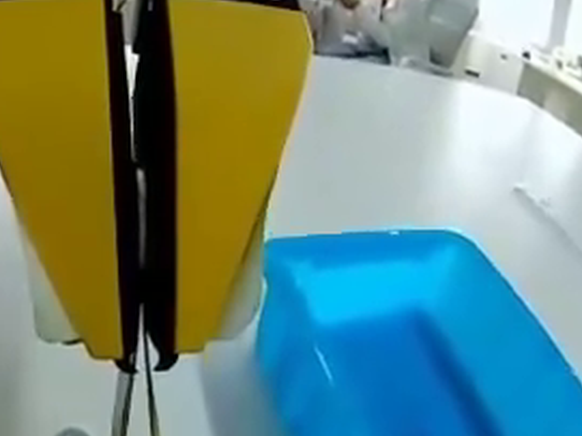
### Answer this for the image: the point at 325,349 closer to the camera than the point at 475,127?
Yep.

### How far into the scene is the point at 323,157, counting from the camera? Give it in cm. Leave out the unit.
40.3

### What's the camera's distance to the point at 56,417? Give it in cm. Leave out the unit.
14.7

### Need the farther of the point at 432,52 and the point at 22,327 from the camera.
point at 432,52

